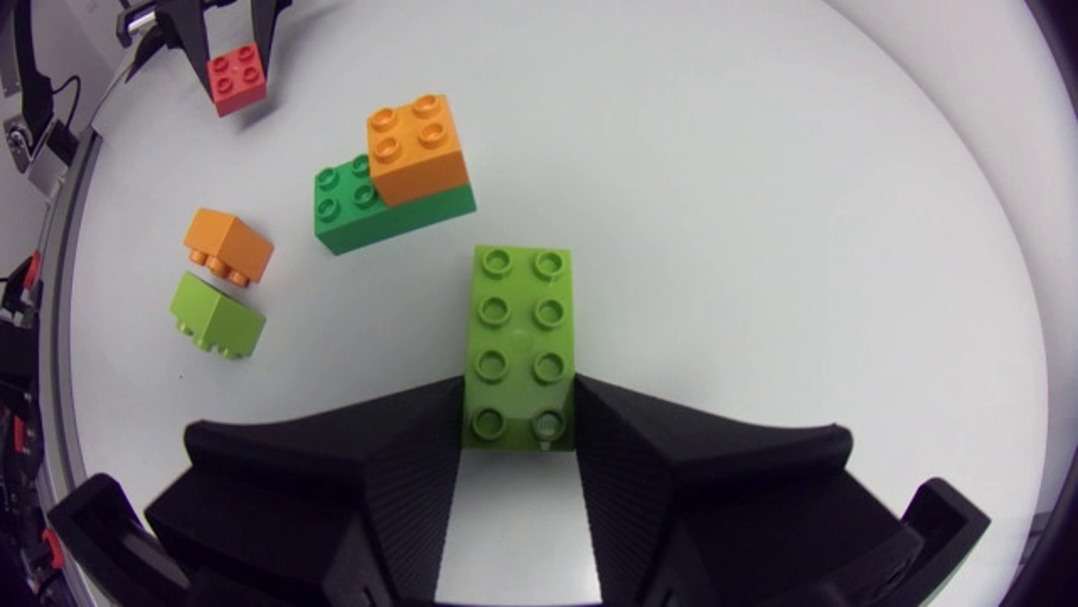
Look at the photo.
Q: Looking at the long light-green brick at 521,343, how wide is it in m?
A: 0.032
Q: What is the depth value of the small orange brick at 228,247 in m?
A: 0.121
